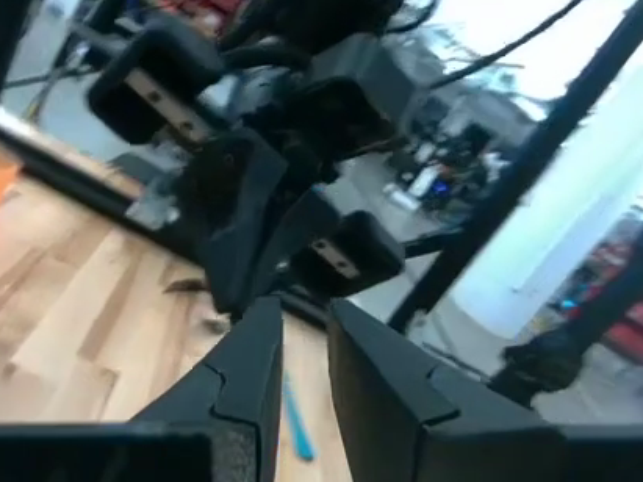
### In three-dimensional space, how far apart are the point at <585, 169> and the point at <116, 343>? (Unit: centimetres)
About 433.1 centimetres, straight-line.

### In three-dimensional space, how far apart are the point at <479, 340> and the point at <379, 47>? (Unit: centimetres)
About 430.8 centimetres, straight-line.

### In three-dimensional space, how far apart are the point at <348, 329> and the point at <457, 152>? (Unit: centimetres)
About 546.1 centimetres, straight-line.

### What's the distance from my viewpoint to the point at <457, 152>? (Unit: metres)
Its depth is about 5.303 metres.

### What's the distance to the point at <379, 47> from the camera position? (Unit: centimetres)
I'd estimate 24.2 centimetres.

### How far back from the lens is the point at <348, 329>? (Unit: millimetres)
Estimated at 90 millimetres.

